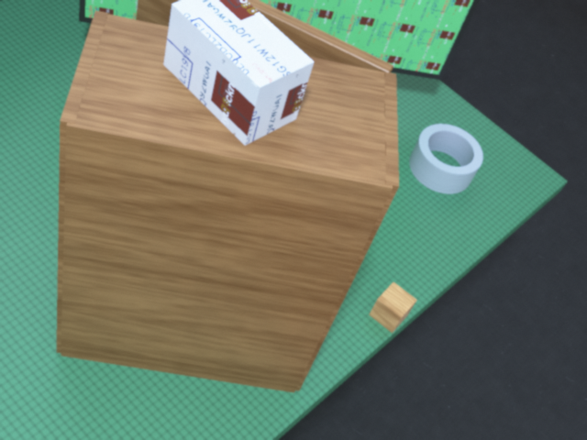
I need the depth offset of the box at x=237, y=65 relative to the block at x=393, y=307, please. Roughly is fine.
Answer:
roughly -43 cm
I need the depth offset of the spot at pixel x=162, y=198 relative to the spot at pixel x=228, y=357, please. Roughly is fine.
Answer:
roughly -22 cm
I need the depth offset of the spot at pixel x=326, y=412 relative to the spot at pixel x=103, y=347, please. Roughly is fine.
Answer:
roughly 73 cm
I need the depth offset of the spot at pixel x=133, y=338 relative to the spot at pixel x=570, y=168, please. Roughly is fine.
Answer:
roughly -136 cm
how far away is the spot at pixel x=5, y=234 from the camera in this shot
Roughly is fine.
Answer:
roughly 115 cm
